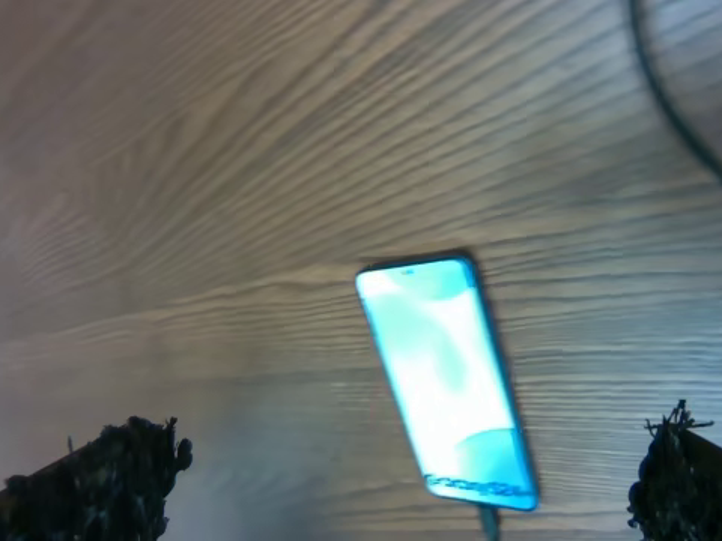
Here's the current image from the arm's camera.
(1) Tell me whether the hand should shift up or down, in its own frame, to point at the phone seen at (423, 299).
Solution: down
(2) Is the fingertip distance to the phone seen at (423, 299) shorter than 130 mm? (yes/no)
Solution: no
